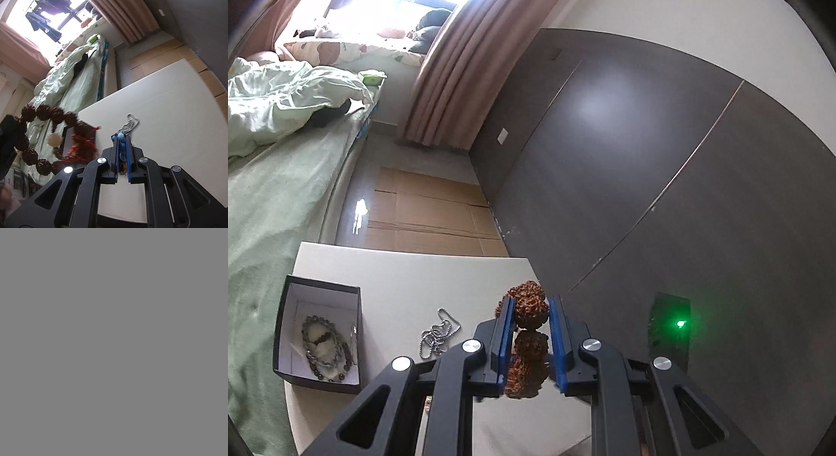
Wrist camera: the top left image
Input: Okay, how far behind the table at (173, 114) does pixel (85, 78) sit?
A) 434 millimeters B) 245 millimeters
Output: A)
Input: Which one is closer up, pixel (138, 186) or pixel (206, 126)?
A) pixel (206, 126) B) pixel (138, 186)
Output: A)
Input: Is pixel (139, 32) further back in the scene than pixel (99, 57)?
A) No B) Yes
Output: B)
Input: How far back from the lens is pixel (151, 30)?
A) 1161 millimeters B) 2147 millimeters C) 3970 millimeters D) 7342 millimeters
Output: A)
Input: Pixel (134, 167) — depth?
A) 144 millimeters B) 72 millimeters
Output: B)
Input: Now find how far pixel (99, 57) is from the table at (173, 114).
A) 5752 millimeters B) 893 millimeters C) 1661 millimeters D) 3091 millimeters
Output: B)
